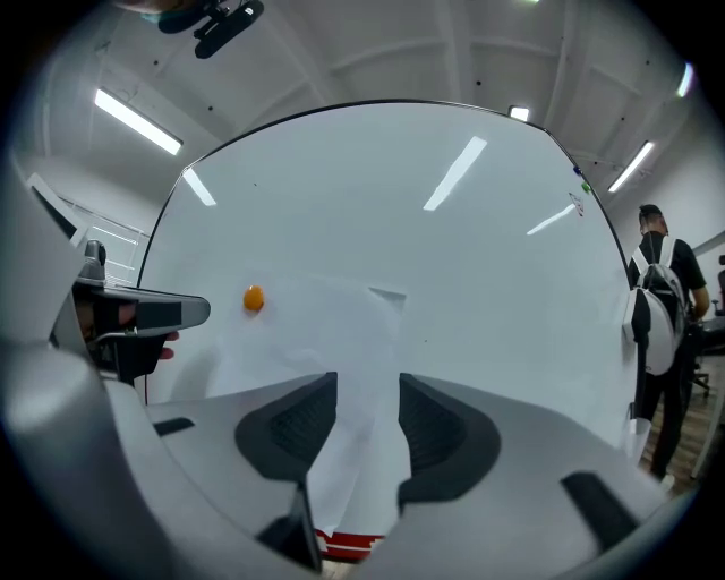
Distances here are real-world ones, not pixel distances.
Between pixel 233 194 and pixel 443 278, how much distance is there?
1.256ft

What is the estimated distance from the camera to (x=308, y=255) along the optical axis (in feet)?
0.645

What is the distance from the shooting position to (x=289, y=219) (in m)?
0.216

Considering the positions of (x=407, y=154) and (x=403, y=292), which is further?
(x=407, y=154)

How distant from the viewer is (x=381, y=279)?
0.179 metres

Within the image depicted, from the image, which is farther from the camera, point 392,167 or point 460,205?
point 392,167

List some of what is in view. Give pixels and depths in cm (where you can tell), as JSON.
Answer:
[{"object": "backpack", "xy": [657, 306]}, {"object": "magnet", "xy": [253, 298], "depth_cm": 18.7}, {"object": "paper", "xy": [329, 327], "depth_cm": 17.1}]

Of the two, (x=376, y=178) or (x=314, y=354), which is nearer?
(x=314, y=354)

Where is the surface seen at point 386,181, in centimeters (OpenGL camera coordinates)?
(3.2, 15.1, -21.6)

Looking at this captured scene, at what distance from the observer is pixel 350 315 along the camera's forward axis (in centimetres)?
17.3

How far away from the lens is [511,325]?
0.498 ft

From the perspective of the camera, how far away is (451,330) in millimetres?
158

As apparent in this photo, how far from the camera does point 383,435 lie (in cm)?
13.8

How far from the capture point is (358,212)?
20.6 cm

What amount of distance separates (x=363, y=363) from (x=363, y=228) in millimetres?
150

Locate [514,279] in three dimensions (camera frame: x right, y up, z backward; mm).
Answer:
(178, 12, -164)

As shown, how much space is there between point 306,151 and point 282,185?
95mm

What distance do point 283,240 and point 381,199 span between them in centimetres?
13.8
